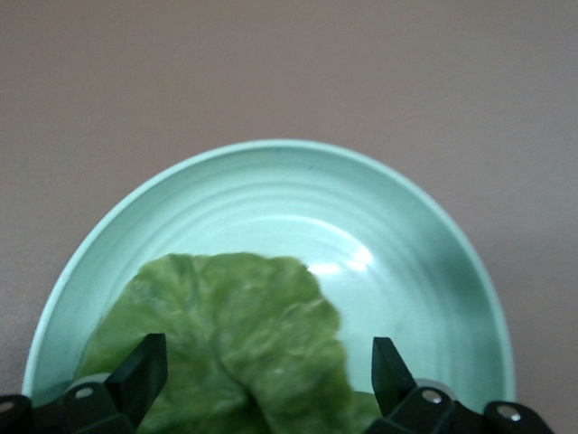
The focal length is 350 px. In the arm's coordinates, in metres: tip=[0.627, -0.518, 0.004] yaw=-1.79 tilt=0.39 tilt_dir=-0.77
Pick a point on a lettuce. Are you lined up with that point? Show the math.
Lettuce: pixel (256, 354)
Where the gripper would land: (269, 353)
Error right in the image ≈ -0.007 m
Error up in the image ≈ 0.001 m
Image right, in the arm's axes = (cos(yaw), sin(yaw)) = (cos(-1.79), sin(-1.79)) = (-0.217, -0.976)
Image up, in the arm's axes = (-sin(yaw), cos(yaw)) = (0.976, -0.217)
Move = error right * image right + error up * image up = -0.007 * (-0.217, -0.976) + 0.001 * (0.976, -0.217) = (0.002, 0.007) m
Goal = tip + move = (0.627, -0.518) + (0.002, 0.007) = (0.629, -0.511) m
Length of the move = sqrt(0.002^2 + 0.007^2) = 0.007 m
Lined up (within 0.02 m)? 0.007 < 0.02, so yes
